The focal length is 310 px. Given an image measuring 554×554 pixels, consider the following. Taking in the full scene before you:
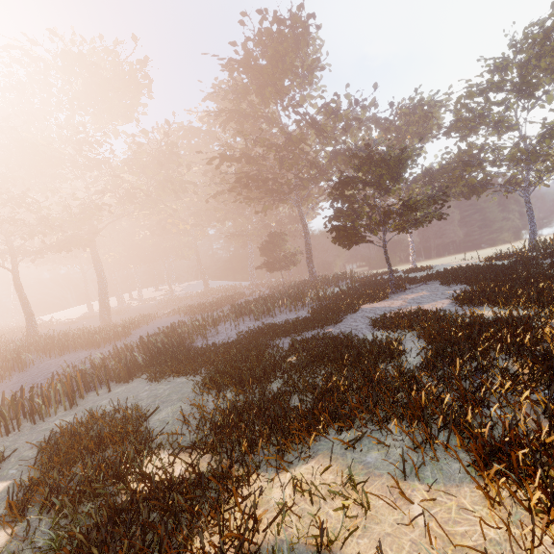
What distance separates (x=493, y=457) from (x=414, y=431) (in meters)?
0.98

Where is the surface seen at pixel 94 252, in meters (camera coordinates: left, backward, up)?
(24.16, -41.31, 3.25)

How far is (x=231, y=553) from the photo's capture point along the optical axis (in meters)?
3.59

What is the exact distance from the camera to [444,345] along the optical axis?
8.08 m

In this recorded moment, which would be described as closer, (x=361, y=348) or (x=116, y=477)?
(x=116, y=477)

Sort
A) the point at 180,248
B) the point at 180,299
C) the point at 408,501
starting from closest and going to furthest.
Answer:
1. the point at 408,501
2. the point at 180,299
3. the point at 180,248

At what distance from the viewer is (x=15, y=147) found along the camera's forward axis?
92.0 ft

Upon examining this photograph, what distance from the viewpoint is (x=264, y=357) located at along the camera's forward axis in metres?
10.9

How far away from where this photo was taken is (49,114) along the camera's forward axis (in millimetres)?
35228

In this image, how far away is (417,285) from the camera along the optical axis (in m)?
19.5

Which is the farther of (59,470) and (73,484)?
(59,470)

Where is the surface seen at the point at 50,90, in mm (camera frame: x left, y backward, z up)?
(26261, -36167, 21599)

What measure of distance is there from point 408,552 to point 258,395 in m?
4.64

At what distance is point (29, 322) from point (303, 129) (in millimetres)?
37614

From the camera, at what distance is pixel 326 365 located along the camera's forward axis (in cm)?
830

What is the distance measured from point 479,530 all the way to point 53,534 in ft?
17.4

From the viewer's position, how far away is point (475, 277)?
50.3 feet

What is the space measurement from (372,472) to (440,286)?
15.4m

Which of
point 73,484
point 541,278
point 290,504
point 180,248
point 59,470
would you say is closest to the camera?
point 290,504

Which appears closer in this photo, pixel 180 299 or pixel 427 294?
pixel 427 294

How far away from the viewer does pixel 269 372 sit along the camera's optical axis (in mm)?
9100

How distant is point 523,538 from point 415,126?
39971 mm

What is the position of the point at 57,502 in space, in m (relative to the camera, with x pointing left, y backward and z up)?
(3.37, -4.80, -3.46)
